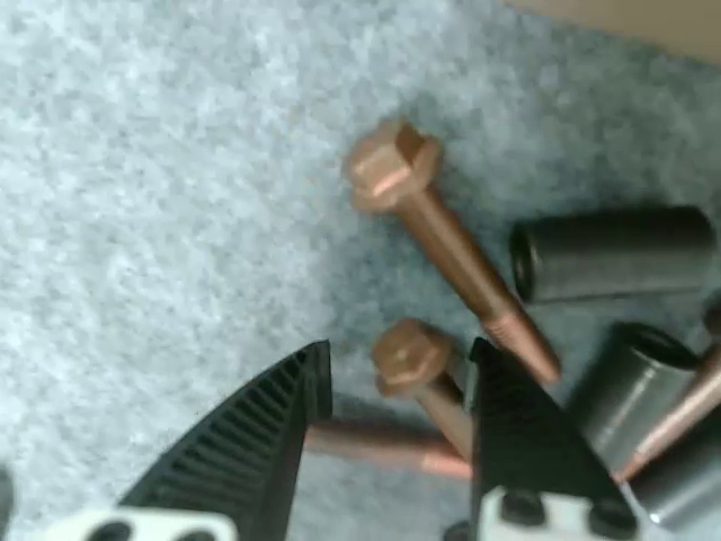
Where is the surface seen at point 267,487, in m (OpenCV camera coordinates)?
(-0.015, 0.036, 0.085)

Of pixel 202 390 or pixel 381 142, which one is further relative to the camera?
pixel 202 390

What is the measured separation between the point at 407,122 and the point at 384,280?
3.8cm

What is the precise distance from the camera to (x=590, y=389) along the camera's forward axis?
0.121 metres

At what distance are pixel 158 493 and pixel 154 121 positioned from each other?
0.228 ft

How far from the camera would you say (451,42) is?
0.312 feet

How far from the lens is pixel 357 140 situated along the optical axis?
104 millimetres

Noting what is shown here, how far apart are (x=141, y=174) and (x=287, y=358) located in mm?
51

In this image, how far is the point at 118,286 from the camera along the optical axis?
12.1 cm

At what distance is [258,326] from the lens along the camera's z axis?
0.125m

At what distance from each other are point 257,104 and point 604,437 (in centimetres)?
10.9

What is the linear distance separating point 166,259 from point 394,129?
61mm

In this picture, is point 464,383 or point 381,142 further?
point 464,383

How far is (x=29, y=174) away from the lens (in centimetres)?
10.8

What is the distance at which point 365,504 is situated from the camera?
0.156 m

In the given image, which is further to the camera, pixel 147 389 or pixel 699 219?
pixel 147 389

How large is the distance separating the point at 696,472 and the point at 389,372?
84mm

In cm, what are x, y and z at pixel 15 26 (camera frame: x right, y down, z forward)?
(-6.4, -4.6, 9.5)

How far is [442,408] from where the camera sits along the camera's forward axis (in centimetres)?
11.8

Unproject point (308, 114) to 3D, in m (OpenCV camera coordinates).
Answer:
(-0.010, -0.031, 0.102)

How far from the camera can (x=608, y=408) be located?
11.8 cm
